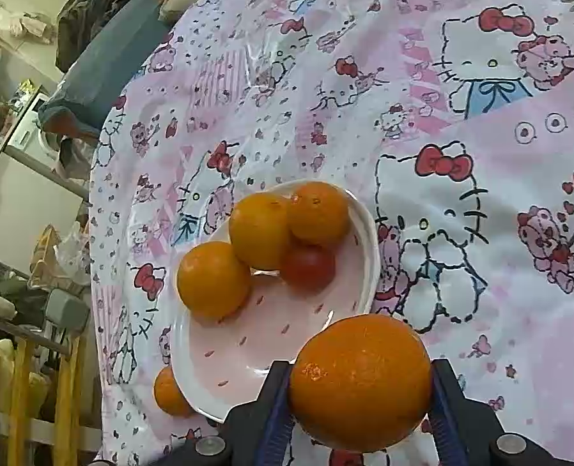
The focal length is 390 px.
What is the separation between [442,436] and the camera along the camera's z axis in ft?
0.275

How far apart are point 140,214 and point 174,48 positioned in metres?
0.303

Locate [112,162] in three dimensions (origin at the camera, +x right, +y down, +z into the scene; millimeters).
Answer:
(-268, -110, 555)

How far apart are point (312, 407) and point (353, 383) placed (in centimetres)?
1.4

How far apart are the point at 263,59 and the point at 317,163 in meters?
0.232

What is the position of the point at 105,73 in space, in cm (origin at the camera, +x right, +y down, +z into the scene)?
(-32.2, -27.7, 59.3)

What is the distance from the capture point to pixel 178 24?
0.617m

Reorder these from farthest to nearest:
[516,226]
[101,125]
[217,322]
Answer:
[101,125] → [217,322] → [516,226]

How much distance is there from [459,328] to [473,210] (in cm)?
7.3

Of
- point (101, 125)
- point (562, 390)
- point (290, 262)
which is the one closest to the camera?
point (562, 390)

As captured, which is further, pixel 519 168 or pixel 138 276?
pixel 138 276

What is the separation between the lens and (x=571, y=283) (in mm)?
172

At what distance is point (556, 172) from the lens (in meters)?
0.186

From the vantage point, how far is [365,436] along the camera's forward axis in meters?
0.094

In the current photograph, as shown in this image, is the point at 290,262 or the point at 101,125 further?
the point at 101,125

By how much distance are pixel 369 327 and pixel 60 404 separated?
65.78 inches

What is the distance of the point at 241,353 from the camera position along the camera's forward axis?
11.82 inches

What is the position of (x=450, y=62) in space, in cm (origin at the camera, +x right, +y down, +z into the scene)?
(13.1, -14.8, 29.1)

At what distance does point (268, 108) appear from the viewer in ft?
1.350

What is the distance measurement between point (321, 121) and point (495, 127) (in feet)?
0.542

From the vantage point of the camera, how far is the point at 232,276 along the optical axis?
0.303 m

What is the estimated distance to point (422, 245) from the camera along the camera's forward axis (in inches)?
9.12

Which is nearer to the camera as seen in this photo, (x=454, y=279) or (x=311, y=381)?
(x=311, y=381)
